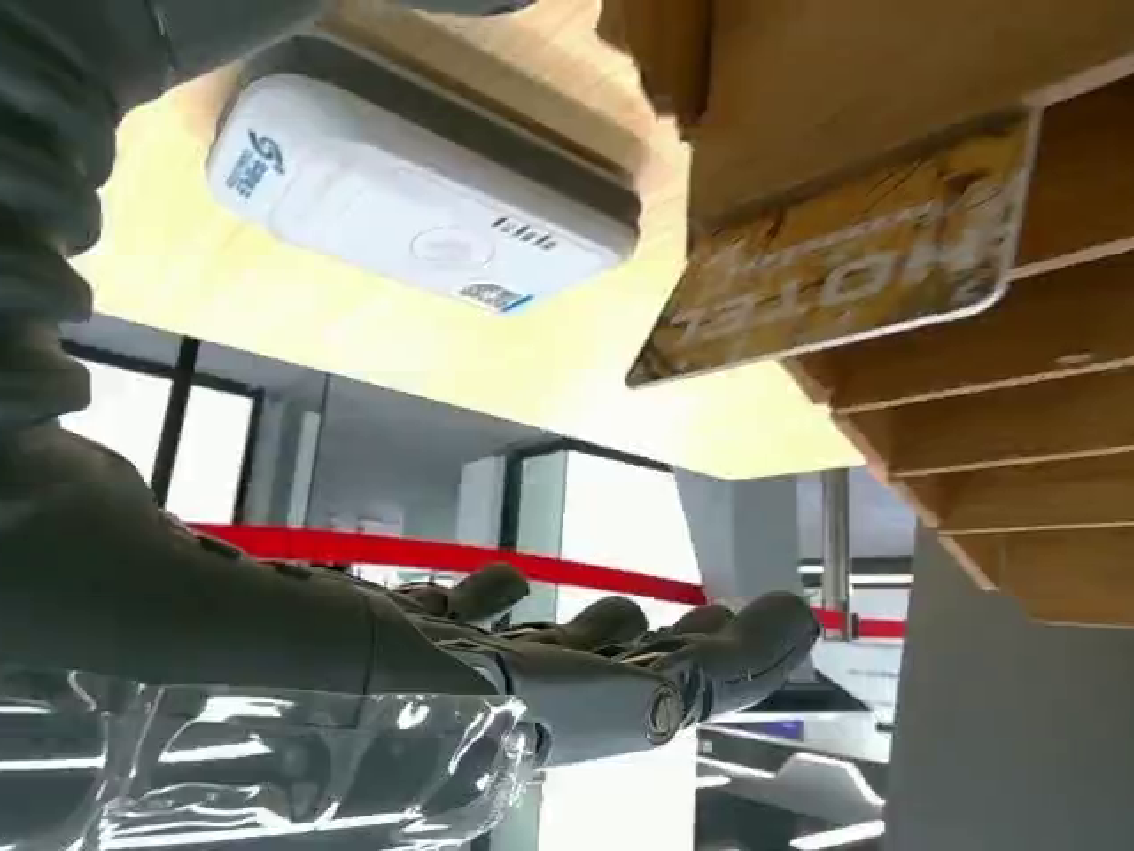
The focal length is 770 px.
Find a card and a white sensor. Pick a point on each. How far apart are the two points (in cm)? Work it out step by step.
Card: at (833, 257), depth ≈ 10.2 cm
White sensor: at (417, 195), depth ≈ 22.9 cm
Offset in the image plane ≈ 10.0 cm
Depth offset = 22.9 − 10.2 = 12.7 cm
Distance = √(offset in the image plane² + depth offset²) = √(10.0² + 12.7²) = 16.2 cm
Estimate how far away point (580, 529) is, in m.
3.879
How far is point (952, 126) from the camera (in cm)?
10.1
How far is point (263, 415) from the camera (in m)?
3.174
